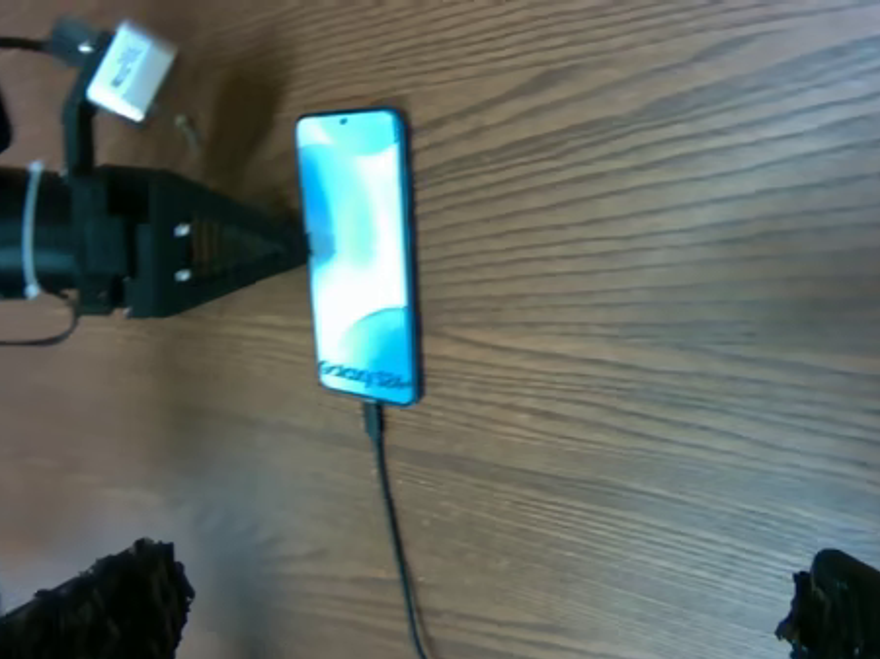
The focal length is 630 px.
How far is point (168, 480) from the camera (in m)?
0.525
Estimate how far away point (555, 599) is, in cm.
34.3
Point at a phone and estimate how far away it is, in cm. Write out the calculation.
Location: (352, 143)
Edge pixels: (349, 112), (368, 398)
Apparent size = sqrt((368 - 349)^2 + (398 - 112)^2) = 287 px
Real size: about 15.5 cm
Depth = focal length * real size / apparent size = 630 * 15.5 / 287 = 34.0 cm
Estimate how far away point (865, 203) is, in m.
0.225
